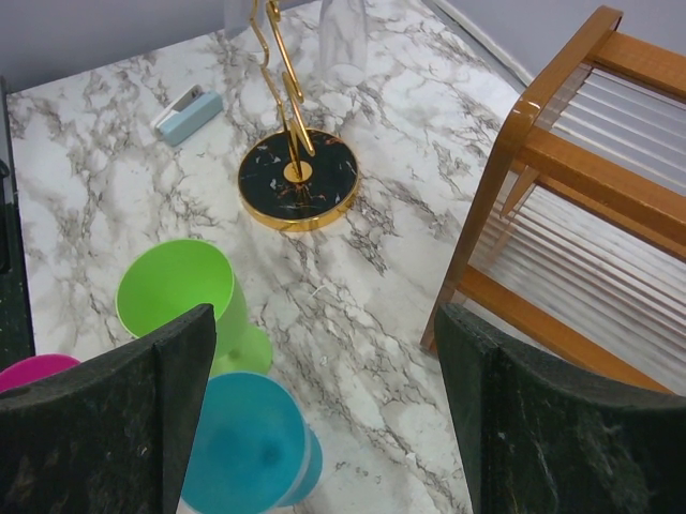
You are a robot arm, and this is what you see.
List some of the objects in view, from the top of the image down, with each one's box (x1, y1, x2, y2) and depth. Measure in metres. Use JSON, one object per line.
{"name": "green plastic cup", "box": [116, 239, 272, 377], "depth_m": 0.331}
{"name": "blue plastic cup", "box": [181, 372, 323, 514], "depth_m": 0.330}

